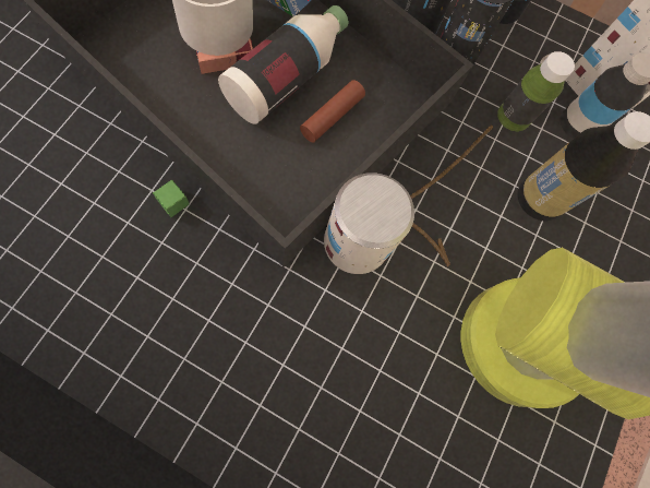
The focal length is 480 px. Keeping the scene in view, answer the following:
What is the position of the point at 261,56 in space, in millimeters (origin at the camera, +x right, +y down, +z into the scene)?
(-71, -207, 520)

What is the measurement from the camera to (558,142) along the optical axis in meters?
0.606

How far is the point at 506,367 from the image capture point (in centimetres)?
48.3

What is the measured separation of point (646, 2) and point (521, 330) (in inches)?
14.80

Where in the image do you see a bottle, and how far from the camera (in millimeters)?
(536,92), 535 millimeters

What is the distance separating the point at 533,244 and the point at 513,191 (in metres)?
0.067

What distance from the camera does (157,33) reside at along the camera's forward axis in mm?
593

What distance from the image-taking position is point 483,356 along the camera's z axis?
484 mm

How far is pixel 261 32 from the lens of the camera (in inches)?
23.93

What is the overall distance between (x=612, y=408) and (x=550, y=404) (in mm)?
88

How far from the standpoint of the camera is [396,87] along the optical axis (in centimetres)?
60.3

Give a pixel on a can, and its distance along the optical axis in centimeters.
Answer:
(368,222), 43.2 centimeters

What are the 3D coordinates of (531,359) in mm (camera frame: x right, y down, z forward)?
(167, 94, 397)

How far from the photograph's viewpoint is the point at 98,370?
0.476m

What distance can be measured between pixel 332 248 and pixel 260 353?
0.433ft

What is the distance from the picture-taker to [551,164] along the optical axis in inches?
20.10

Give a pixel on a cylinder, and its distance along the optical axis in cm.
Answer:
(333, 110), 55.7 cm
